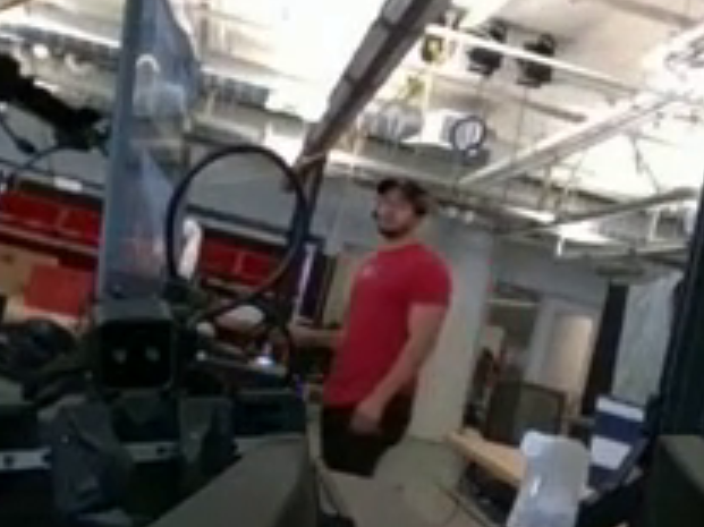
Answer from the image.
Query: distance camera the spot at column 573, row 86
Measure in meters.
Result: Around 5.963 m.
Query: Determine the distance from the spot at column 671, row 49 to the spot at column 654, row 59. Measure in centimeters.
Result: About 20.3 cm apart.
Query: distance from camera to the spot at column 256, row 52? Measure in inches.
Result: Somewhere near 221.2 in.
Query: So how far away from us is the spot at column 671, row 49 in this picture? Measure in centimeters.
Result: Maybe 530.3 cm.
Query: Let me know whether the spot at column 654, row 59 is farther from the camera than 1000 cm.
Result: no
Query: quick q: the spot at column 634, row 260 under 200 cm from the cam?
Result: no
